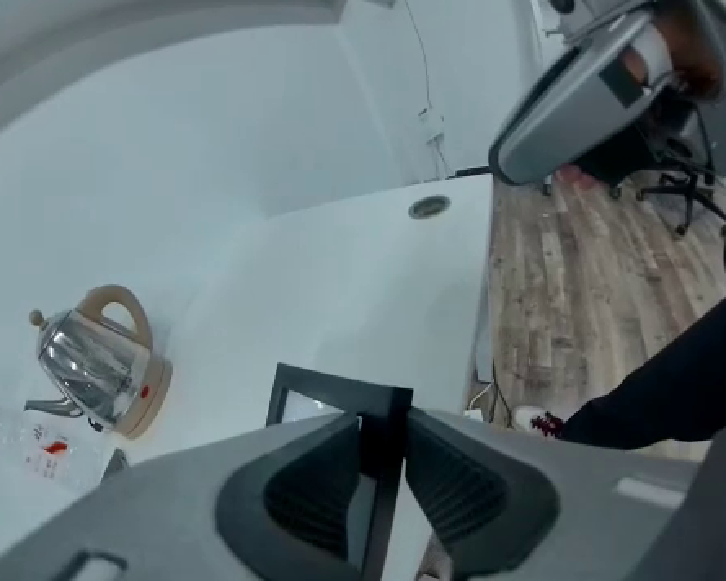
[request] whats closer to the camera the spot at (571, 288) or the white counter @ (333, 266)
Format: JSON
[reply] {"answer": "white counter @ (333, 266)"}
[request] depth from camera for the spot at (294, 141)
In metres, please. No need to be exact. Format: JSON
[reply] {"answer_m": 0.76}
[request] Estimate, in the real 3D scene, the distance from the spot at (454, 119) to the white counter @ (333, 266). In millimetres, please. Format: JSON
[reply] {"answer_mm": 2016}
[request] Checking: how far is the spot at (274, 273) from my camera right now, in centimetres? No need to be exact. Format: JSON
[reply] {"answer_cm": 42}
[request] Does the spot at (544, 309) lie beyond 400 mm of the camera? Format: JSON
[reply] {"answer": true}
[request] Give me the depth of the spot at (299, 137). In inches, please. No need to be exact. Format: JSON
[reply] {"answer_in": 31}
